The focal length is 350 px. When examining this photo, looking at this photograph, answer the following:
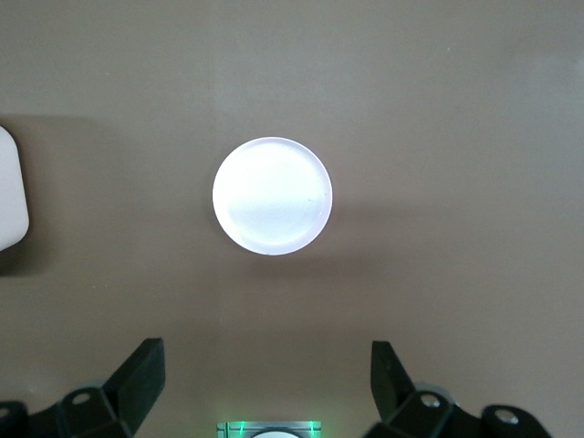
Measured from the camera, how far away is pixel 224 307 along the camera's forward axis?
60.7cm

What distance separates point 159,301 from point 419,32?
59.3 cm

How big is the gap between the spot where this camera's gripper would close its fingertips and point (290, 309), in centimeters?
45.5

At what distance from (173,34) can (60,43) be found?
16.7cm

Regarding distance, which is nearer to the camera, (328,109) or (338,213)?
(328,109)

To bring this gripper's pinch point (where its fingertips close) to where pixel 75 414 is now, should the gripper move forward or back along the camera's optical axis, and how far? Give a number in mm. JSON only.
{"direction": "back", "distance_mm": 65}

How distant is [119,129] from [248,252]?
10.89 inches

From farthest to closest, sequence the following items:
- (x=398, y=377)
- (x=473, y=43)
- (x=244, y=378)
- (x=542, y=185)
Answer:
1. (x=244, y=378)
2. (x=542, y=185)
3. (x=473, y=43)
4. (x=398, y=377)

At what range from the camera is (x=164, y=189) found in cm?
56.2

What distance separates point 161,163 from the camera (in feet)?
1.81

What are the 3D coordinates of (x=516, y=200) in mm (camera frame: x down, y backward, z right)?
(-33, -568, 361)

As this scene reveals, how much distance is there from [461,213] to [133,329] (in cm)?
59.2

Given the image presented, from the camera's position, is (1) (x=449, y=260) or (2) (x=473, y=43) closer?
(2) (x=473, y=43)

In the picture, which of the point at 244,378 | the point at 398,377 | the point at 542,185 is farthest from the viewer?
the point at 244,378

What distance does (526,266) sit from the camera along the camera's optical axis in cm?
59.5

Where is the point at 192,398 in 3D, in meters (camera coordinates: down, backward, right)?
(0.329, -0.648, -0.187)

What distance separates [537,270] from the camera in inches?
23.46

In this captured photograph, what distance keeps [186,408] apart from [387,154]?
0.58 m

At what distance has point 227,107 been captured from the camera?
0.53 m

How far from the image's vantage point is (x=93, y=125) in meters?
0.54

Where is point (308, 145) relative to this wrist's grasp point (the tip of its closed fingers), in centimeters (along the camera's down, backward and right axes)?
(-17.6, -38.4, 3.3)

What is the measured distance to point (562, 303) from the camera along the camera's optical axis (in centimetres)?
61.0

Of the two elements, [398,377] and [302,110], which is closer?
[398,377]

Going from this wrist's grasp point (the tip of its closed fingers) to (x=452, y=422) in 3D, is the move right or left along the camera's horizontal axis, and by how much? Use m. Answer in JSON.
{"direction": "right", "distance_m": 0.055}

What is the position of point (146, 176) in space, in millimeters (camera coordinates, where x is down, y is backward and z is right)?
(-70, -557, -234)

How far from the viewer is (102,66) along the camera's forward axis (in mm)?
519

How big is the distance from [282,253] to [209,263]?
126 millimetres
